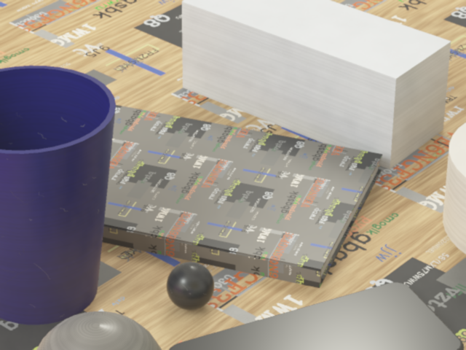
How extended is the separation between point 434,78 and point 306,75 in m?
0.08

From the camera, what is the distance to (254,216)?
92.9 cm

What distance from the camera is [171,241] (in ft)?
2.98

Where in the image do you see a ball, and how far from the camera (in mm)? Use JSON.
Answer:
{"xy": [190, 286], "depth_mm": 856}

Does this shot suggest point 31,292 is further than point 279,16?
No

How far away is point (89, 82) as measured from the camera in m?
0.85

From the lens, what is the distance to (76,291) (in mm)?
858

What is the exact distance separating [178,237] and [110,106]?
0.11 m

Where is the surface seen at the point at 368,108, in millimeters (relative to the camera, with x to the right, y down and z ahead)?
(82, -41, 987)

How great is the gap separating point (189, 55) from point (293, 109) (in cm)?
8.6

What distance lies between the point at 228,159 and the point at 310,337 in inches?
6.92

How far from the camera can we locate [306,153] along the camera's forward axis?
0.99 meters

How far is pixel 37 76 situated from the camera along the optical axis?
0.86 metres

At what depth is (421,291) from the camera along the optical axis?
88.9cm

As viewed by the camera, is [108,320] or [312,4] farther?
[312,4]

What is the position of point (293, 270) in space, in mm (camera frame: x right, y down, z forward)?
(33, 53, 890)

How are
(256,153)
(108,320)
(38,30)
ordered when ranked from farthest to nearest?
1. (38,30)
2. (256,153)
3. (108,320)

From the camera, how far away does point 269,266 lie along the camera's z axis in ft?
2.94
